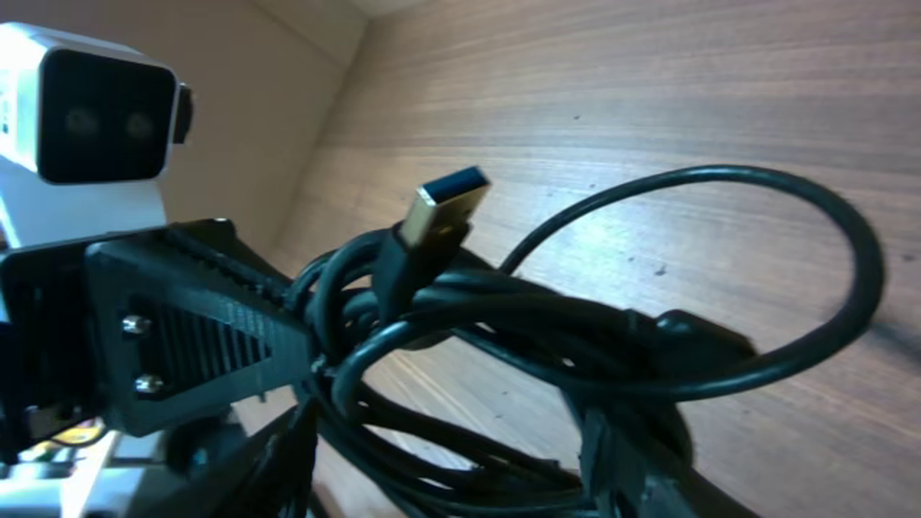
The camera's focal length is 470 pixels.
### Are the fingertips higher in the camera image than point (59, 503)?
Yes.

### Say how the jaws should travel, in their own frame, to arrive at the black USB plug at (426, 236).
Left by 6 mm, then up by 37 mm, then forward by 12 mm.

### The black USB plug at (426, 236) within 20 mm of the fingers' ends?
No.

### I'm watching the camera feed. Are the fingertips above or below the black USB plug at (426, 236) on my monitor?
Below.

